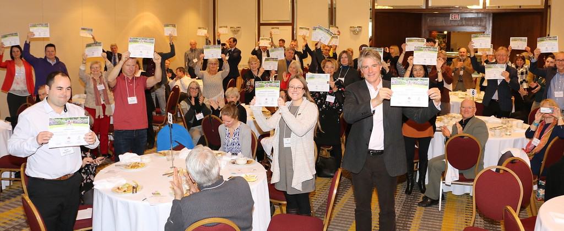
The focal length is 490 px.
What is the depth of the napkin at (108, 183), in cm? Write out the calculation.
Endpoints: (93, 186), (126, 179)
True size ~ 26.1 cm
Size in the image = sqrt((126 - 93)**2 + (186 - 179)**2) = 34 px
Depth = focal length * true size / size in the image = 490 * 26.1 / 34 = 376.1 cm
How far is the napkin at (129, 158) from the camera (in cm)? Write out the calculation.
Endpoints: (119, 159), (140, 156)
True size ~ 20.4 cm
Size in the image = sqrt((140 - 119)**2 + (159 - 156)**2) = 21 px
Depth = focal length * true size / size in the image = 490 * 20.4 / 21 = 476.0 cm
